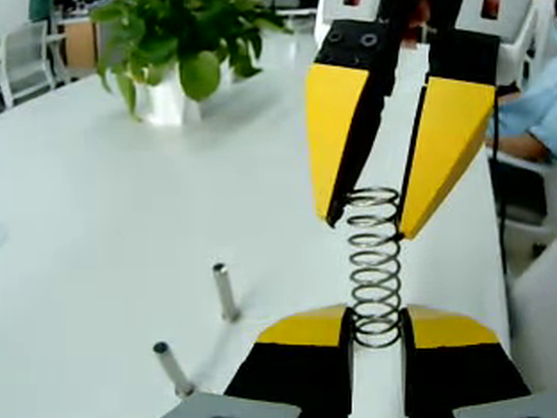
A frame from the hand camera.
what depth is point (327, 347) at 90 millimetres
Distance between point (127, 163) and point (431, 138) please 556 millimetres
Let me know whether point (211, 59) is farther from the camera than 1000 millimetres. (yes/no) no
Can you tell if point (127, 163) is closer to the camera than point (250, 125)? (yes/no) yes
